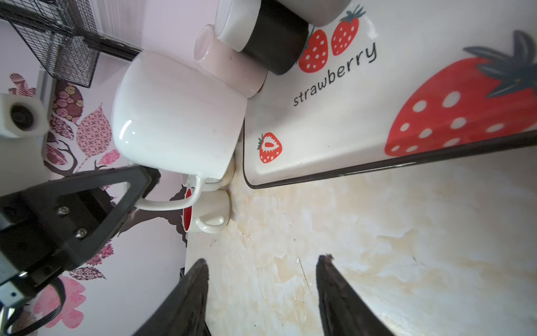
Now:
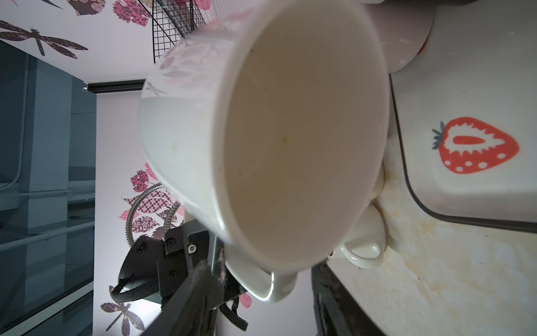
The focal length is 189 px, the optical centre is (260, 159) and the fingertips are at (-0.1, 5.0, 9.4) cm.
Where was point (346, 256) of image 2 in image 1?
[200, 228]
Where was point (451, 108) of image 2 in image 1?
[266, 127]
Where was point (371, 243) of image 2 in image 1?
[219, 216]
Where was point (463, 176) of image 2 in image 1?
[265, 164]
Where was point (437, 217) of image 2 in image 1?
[252, 188]
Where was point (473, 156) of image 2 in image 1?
[270, 153]
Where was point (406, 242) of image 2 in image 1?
[239, 212]
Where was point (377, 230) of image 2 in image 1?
[225, 207]
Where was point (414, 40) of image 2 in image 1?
[256, 83]
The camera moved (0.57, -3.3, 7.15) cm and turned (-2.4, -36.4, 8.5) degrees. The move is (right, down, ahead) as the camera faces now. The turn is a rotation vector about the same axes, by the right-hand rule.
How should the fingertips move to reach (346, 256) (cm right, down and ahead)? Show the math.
In image 1: (200, 228)
Lens distortion: small
With the camera's turn undone = (200, 228) rotated by (2.4, 36.4, -8.5) degrees = (335, 219)
Disparity in y = 219 - 256 = -37 px
Pixels from centre = 219 - 159 = 60 px
Depth = (focal length * move down - pixels from centre * move ahead) / disparity = (189 * (-3.3) - 60 * 7.15) / (-37) = (-623.7 - 429) / (-37) = -1052.7 / (-37) = 28.5 cm
Right of the camera ≈ 12.9 cm
Down from the camera ≈ 13.7 cm
From the fingertips = (right, down, depth) - fingertips = (12.9, 13.7, 28.5) - (-0.1, 5.0, 9.4) = (13.0, 8.7, 19.1) cm
Between the fingers? no
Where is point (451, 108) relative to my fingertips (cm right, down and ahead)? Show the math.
In image 1: (266, 127)
Lens distortion: small
With the camera's turn undone = (266, 127) rotated by (2.4, 36.4, -8.5) degrees = (401, 98)
Disparity in x = 401 - 451 = -50 px
Pixels from centre = 401 - 260 = 141 px
Depth = (focal length * move right - pixels from centre * move ahead) / disparity = (189 * 0.57 - 141 * 7.15) / (-50) = (107.73 - 1008.15) / (-50) = -900.42 / (-50) = 18.0 cm
Right of the camera ≈ 18.3 cm
Down from the camera ≈ -4.6 cm
From the fingertips = (right, down, depth) - fingertips = (18.3, -4.6, 18.0) - (-0.1, 5.0, 9.4) = (18.4, -9.6, 8.6) cm
Between the fingers? no
